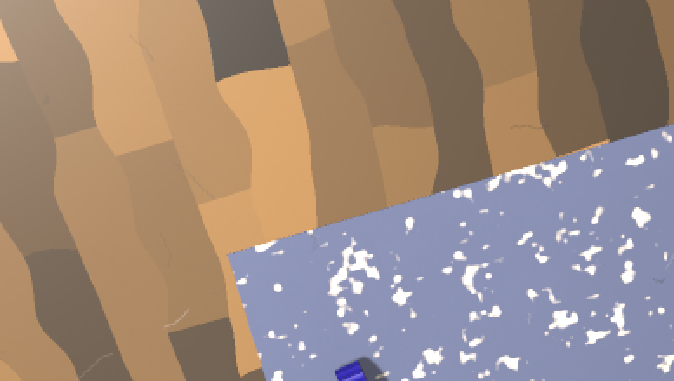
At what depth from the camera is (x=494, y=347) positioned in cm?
24.7

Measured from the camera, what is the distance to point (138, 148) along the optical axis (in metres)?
0.224

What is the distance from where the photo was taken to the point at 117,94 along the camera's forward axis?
0.724ft

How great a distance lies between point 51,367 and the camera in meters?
0.234
